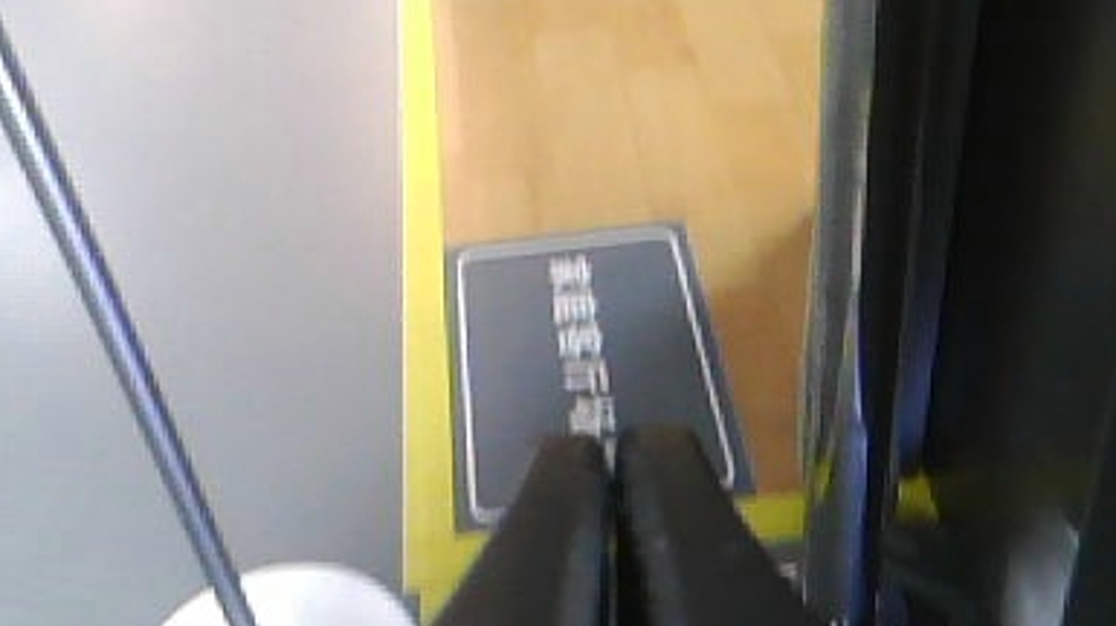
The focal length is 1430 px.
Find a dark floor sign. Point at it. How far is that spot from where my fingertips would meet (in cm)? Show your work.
Where the fingertips would meet: pixel (609, 524), depth ≈ 12.0 cm
Dark floor sign: pixel (578, 328), depth ≈ 167.9 cm
Ahead = object depth − fingertip depth = 167.9 − 12.0 = 155.9 cm
Right of the fingertips ≈ -3.3 cm
Down from the fingertips ≈ 16.1 cm
Distance = √(ahead² + right² + down²) = √(155.9² + (-3.3)² + 16.1²) = 156.8 cm
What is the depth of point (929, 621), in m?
1.31
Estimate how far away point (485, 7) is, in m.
2.28
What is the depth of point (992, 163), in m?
1.14
